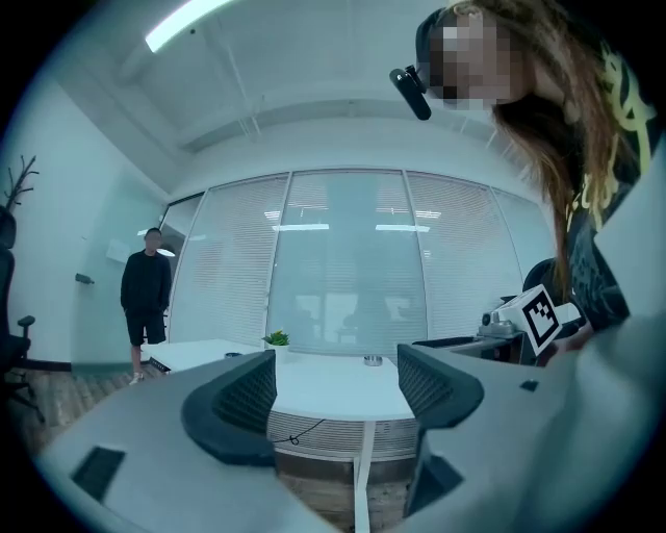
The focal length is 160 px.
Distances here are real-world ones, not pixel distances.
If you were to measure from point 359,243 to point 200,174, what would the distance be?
245.1 cm

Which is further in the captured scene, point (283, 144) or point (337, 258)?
point (283, 144)

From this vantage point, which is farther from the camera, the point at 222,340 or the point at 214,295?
the point at 214,295

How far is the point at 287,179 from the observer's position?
4.531 feet

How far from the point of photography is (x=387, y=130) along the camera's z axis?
152.9cm

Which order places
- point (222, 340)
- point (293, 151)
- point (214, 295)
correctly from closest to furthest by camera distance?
1. point (222, 340)
2. point (214, 295)
3. point (293, 151)

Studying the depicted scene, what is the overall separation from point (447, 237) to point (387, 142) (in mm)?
1277

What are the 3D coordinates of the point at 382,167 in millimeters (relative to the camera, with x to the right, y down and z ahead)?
(455, -956, 1321)

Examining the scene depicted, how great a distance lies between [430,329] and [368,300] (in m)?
0.45

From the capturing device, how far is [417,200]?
3.902 ft

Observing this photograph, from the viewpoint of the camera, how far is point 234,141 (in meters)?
1.81

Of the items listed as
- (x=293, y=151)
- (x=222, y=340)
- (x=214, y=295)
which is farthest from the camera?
(x=293, y=151)

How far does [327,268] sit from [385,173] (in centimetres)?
105.7

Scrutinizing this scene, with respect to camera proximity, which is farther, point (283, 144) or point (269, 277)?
point (283, 144)

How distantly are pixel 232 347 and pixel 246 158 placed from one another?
205.9cm

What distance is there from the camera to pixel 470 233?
105.7 centimetres

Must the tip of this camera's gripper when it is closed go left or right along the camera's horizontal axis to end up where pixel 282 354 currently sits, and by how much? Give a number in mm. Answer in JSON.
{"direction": "left", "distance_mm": 260}

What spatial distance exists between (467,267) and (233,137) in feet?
11.48

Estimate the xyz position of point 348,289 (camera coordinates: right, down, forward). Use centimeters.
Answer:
(8.7, 15.4, 102.5)

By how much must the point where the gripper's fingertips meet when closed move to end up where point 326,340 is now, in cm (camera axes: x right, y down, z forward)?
(-6.3, 42.1, 83.5)

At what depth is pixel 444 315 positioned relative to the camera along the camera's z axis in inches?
35.55

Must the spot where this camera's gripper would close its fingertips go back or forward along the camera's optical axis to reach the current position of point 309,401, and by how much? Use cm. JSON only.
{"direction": "forward", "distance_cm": 26.5}

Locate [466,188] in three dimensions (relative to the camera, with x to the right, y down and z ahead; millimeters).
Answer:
(1318, -780, 1199)

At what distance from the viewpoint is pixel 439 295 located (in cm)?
94.7

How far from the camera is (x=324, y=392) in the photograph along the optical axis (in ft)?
1.42

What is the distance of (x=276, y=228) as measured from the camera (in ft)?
4.02

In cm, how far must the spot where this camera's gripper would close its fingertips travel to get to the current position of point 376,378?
61.9
